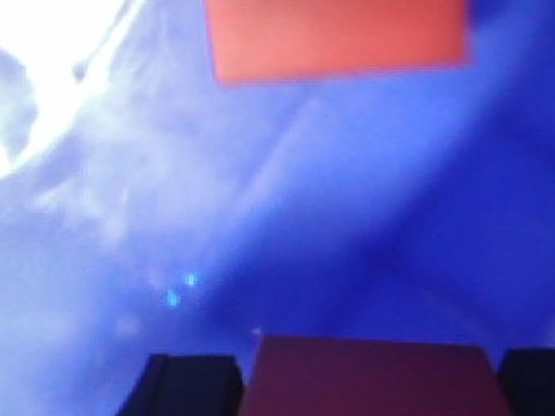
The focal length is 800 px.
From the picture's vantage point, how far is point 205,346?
0.167m

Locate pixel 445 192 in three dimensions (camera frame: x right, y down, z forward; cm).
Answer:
(3.4, -0.3, 15.9)

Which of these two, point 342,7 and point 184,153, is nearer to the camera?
point 342,7

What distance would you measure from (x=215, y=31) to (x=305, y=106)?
4.0 centimetres

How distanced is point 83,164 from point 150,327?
0.035 meters

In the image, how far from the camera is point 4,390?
16.9 centimetres

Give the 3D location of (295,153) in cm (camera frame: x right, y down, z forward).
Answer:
(0.4, -1.1, 15.7)

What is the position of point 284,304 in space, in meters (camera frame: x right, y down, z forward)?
(0.001, 0.020, 0.166)

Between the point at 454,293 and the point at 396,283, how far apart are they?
0.013 meters

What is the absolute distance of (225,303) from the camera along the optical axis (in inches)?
6.56

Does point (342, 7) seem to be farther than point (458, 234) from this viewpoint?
No

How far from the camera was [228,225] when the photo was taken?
16.1 centimetres

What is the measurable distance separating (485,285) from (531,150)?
0.098 ft

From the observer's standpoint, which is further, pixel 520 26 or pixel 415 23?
pixel 520 26

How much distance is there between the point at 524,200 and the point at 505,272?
0.016 meters

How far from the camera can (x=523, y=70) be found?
152 millimetres

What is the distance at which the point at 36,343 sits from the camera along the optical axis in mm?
167

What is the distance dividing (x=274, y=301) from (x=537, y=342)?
5.5 centimetres

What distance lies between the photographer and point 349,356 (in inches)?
4.55

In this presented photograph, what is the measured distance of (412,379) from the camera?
4.18 inches

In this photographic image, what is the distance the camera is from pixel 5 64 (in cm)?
15.5
